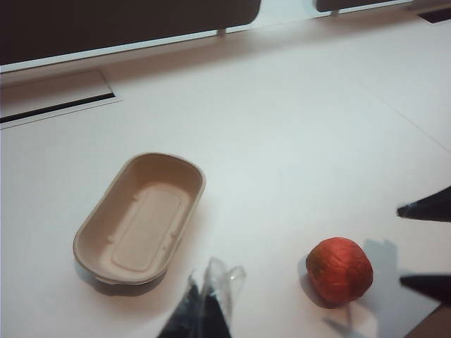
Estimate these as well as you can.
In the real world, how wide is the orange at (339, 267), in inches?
around 2.8 in
